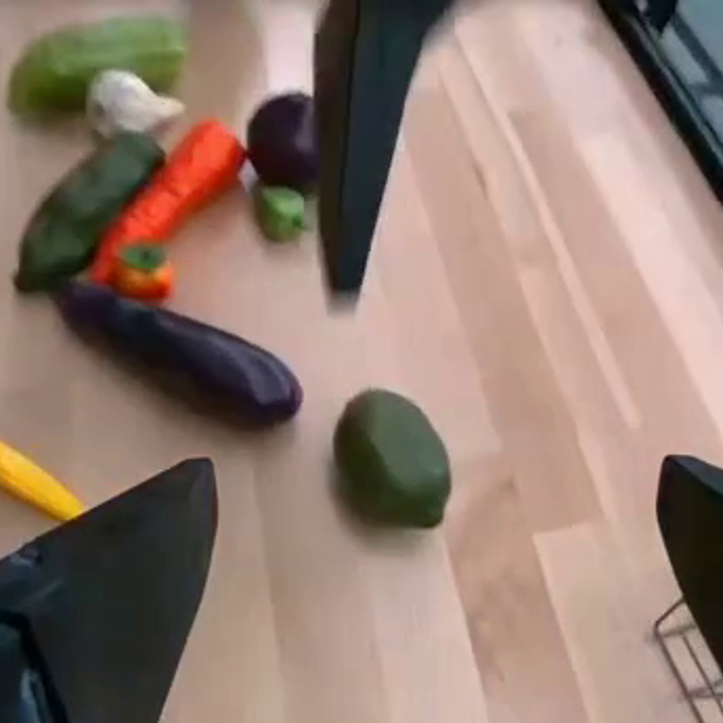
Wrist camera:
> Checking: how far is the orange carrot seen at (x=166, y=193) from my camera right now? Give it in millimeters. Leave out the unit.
425
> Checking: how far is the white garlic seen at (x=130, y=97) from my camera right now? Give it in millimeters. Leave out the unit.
447
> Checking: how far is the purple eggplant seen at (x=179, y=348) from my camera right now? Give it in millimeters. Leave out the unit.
359
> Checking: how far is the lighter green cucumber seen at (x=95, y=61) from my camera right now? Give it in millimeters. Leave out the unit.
462
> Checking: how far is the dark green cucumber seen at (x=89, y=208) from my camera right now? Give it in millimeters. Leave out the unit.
410
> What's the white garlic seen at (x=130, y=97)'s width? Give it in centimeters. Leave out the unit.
5
